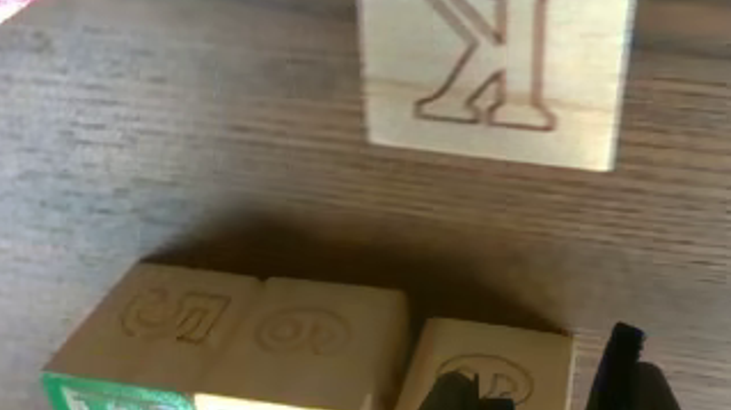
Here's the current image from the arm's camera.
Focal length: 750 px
Operator: Check which of the spot at (x=484, y=365) and the spot at (x=72, y=239) is farther from the camera.
Robot: spot at (x=72, y=239)
Operator: Quick one: depth of the spot at (x=51, y=195), in cm? Just the number.
Robot: 17.0
Operator: Less than 20 centimeters between the lens and the spot at (x=420, y=239)?
Robot: Yep.
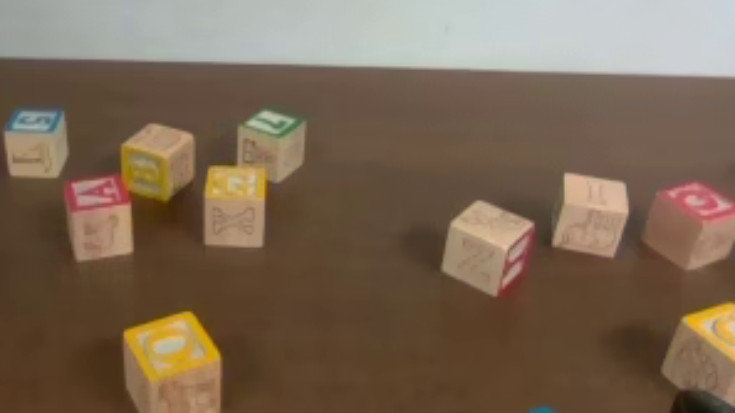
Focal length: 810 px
Operator: Check which of the spot at (x=248, y=409) and the spot at (x=33, y=228) is farther from the camera.
Robot: spot at (x=33, y=228)
Operator: Quick one: depth of the spot at (x=360, y=337), in cm? Just the number.
Robot: 37.1
Operator: Less than 20 centimeters between the lens and the spot at (x=728, y=377)?
Robot: Nope.
